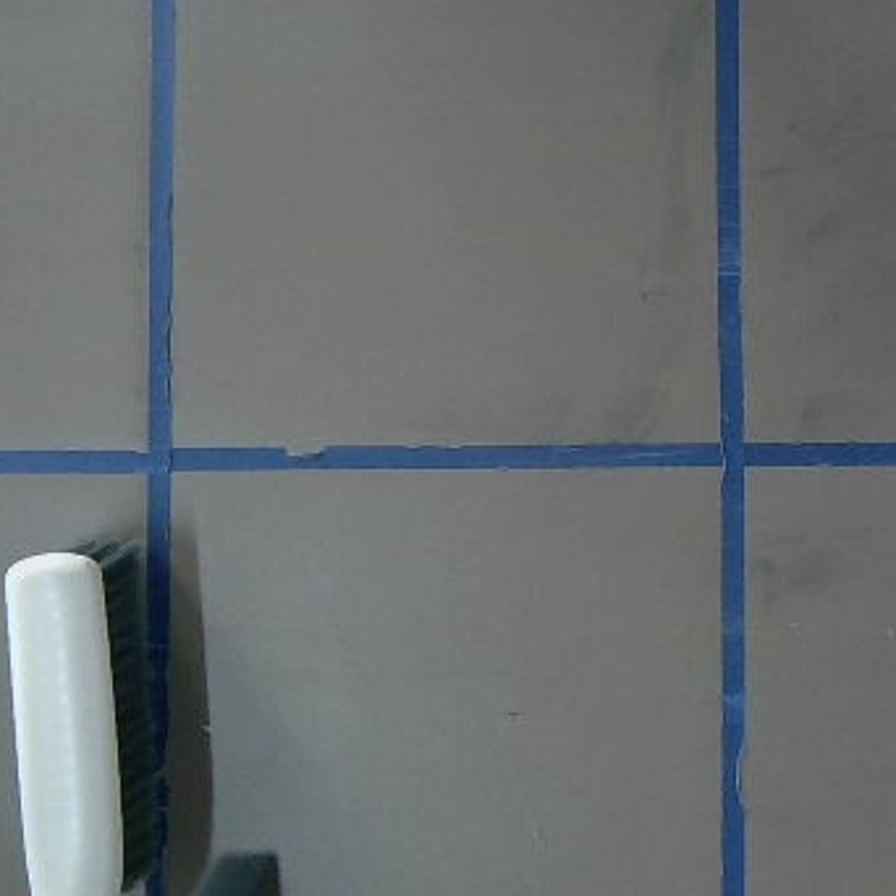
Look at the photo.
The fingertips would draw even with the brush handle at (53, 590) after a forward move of 301 millimetres.
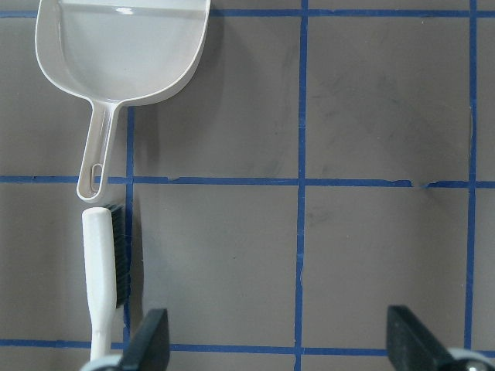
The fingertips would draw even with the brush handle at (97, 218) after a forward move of 295 millimetres.
